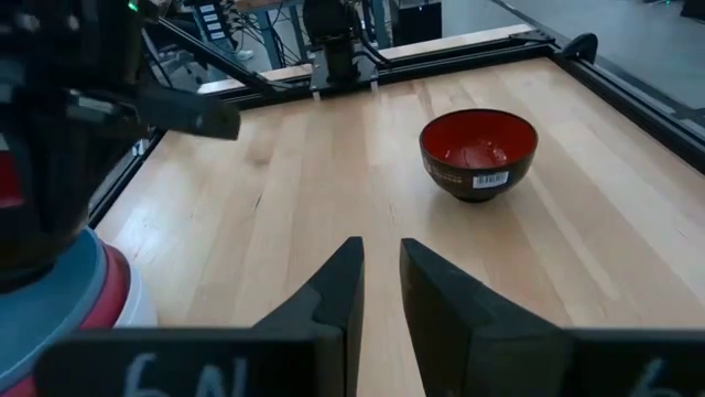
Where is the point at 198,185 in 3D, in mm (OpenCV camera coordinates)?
(-219, -18, 509)

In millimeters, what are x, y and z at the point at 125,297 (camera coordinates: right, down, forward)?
(-172, 75, 268)

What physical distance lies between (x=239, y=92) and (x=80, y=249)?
51.0 cm

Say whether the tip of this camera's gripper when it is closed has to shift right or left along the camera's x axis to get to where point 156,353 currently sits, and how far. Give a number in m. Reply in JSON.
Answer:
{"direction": "left", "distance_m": 0.030}

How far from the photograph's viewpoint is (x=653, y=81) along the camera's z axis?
2393mm

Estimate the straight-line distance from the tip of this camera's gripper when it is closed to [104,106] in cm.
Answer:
17.1

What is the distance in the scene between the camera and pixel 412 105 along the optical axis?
1.919 feet

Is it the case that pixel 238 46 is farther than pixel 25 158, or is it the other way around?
pixel 238 46

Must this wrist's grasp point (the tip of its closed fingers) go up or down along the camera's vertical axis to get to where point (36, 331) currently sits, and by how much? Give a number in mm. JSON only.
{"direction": "down", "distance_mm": 63}

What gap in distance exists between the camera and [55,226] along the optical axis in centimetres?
20.6

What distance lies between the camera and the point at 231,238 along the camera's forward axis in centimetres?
41.0

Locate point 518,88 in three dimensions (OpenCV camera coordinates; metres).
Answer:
(0.269, -0.177, 0.568)

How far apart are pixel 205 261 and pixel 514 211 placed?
33.4 cm

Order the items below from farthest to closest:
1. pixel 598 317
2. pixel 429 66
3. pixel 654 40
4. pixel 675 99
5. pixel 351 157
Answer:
pixel 654 40 > pixel 675 99 > pixel 429 66 > pixel 351 157 > pixel 598 317

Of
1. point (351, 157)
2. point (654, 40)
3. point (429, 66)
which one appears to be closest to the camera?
point (351, 157)

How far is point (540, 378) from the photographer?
0.04 metres

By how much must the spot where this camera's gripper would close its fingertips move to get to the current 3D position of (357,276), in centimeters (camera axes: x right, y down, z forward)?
(-0.9, -0.1, -3.0)

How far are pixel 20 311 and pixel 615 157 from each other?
1.817 feet

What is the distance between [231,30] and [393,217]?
2.01m

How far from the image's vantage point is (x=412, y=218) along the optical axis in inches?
15.07

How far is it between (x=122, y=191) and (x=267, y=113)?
271 mm

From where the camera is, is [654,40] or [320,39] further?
[654,40]

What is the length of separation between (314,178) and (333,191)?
1.74 inches

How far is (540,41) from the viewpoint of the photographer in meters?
0.65

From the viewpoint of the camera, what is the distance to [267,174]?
1.638ft

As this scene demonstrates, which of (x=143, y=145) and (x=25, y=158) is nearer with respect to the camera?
(x=25, y=158)

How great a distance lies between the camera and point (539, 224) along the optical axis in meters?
0.35
